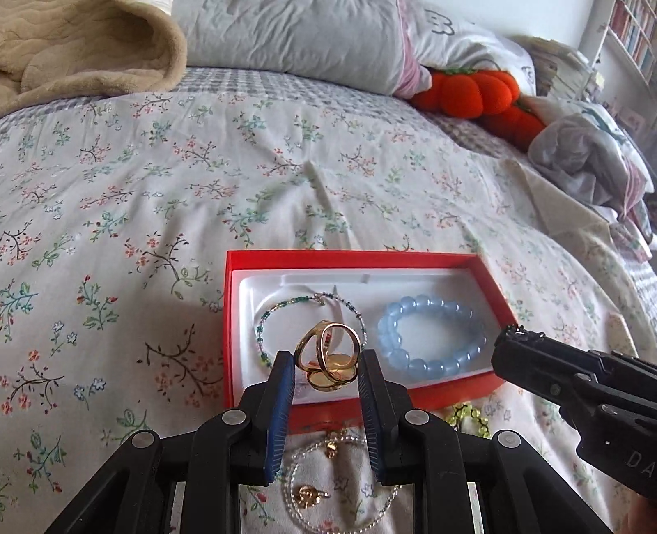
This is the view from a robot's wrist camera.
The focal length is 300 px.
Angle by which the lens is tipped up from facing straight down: 45°
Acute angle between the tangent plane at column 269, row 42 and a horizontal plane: 84°
